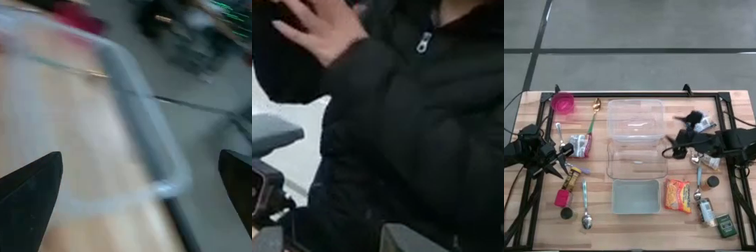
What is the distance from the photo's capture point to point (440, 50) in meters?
0.626

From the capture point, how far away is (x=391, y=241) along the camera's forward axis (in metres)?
0.098

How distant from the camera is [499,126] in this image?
565 mm

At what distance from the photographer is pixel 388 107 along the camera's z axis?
0.532 metres
